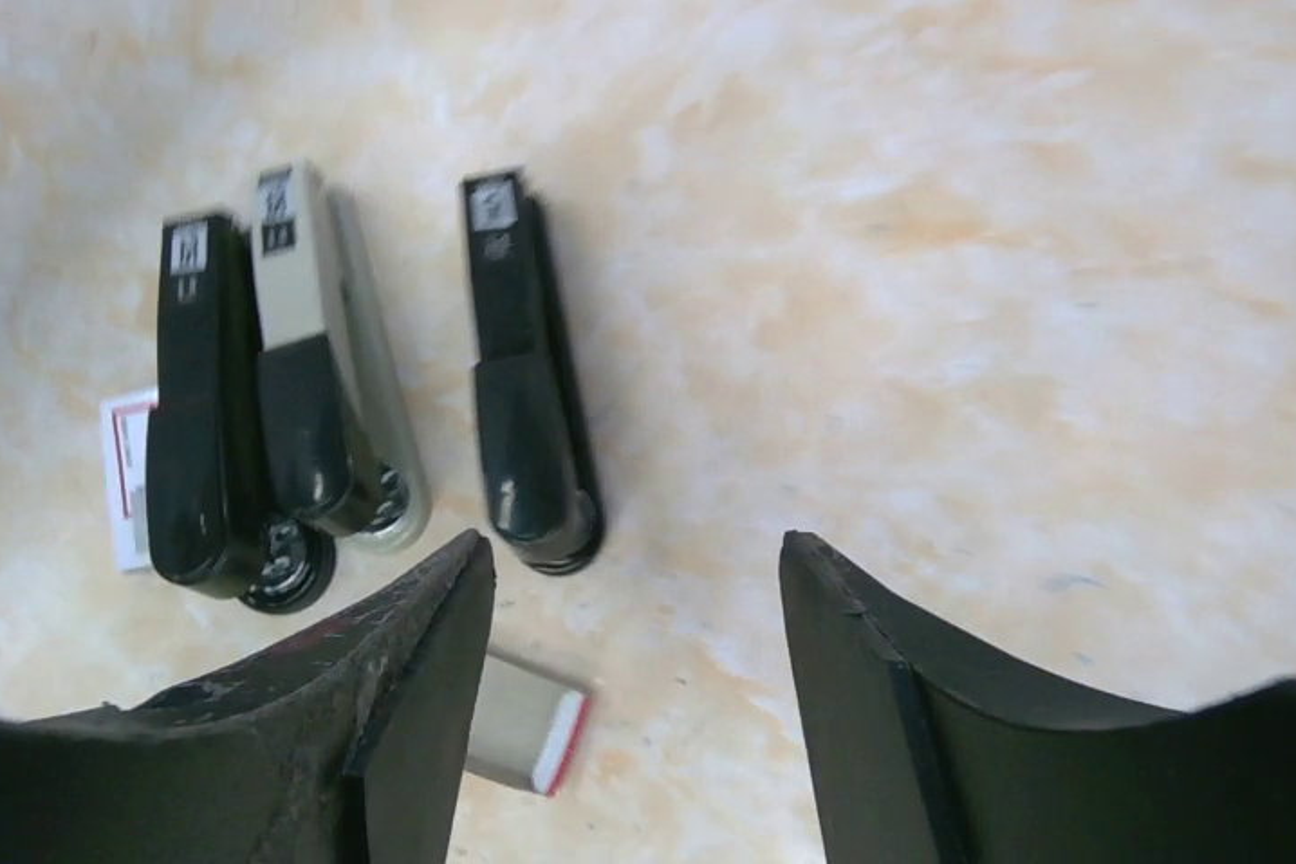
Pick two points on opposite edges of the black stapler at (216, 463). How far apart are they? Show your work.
Real size ≈ 13.2 cm
Endpoints: (161, 265), (258, 609)
Size in pixels = √((258 - 161)² + (609 - 265)²) = 357 px
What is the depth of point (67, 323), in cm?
32.4
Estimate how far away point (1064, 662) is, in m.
0.28
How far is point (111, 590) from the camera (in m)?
0.30
